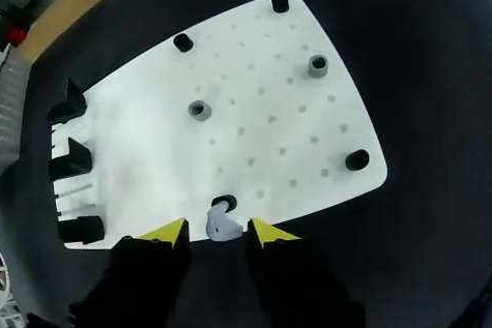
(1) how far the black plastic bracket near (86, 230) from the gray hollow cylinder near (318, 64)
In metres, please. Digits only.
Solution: 0.205
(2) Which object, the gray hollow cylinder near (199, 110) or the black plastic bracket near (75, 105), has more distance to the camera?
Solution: black plastic bracket
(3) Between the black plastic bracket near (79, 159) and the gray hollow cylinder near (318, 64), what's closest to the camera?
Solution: gray hollow cylinder
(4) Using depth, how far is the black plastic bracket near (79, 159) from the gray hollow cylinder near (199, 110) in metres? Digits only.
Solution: 0.109
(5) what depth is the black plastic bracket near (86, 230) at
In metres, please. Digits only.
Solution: 0.138
